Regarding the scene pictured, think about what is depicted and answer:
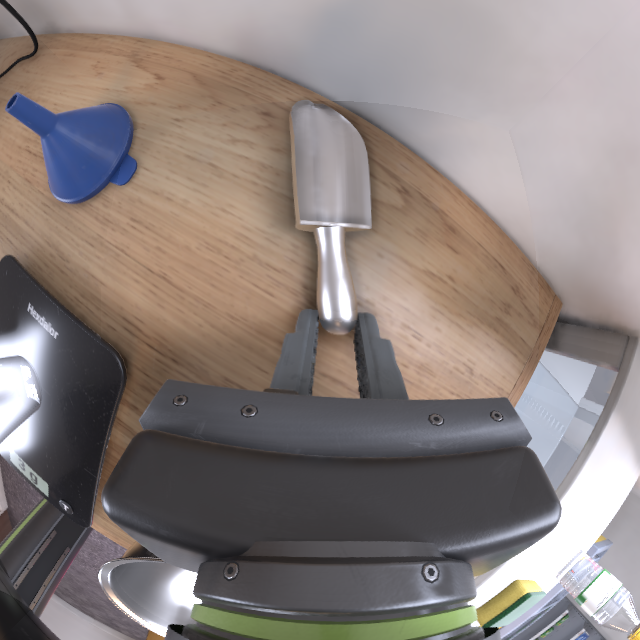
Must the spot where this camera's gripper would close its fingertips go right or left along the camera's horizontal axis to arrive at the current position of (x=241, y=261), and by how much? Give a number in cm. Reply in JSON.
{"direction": "left", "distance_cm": 5.7}

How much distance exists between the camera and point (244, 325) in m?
0.166

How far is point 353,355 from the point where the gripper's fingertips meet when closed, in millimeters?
26

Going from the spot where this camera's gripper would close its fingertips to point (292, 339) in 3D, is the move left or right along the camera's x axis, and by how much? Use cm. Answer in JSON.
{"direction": "left", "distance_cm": 2.2}

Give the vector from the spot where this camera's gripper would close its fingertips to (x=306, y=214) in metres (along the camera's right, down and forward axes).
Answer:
(-0.017, -0.064, -0.012)

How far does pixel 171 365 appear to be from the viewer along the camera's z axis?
16.3 cm

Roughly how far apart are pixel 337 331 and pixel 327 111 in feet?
0.471

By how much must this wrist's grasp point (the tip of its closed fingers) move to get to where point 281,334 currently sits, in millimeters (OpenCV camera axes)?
(-33, 5, 6)

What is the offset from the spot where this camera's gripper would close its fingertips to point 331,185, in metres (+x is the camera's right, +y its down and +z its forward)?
(-0.003, -0.086, -0.006)

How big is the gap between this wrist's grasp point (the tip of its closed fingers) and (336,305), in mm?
22

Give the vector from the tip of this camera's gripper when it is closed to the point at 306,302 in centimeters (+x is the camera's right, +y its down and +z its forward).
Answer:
(-1.8, -1.4, 0.6)

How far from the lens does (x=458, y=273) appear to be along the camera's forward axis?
18.0 centimetres

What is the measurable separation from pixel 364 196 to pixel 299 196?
0.040m

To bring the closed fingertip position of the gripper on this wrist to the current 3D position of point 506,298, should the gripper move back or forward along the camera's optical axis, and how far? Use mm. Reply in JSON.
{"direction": "forward", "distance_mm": 24}

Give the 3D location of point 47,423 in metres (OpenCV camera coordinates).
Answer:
(-0.218, 0.083, 0.136)

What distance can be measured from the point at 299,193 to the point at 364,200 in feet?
0.130

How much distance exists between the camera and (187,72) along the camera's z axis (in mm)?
136

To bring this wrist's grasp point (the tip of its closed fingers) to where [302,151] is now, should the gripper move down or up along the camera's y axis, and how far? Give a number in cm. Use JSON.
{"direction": "up", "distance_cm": 10.3}

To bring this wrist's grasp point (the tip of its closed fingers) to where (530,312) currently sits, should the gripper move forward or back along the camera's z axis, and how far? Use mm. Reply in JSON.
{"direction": "forward", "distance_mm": 30}

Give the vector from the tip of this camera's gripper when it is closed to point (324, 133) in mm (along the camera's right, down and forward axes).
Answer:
(-7, -123, -12)
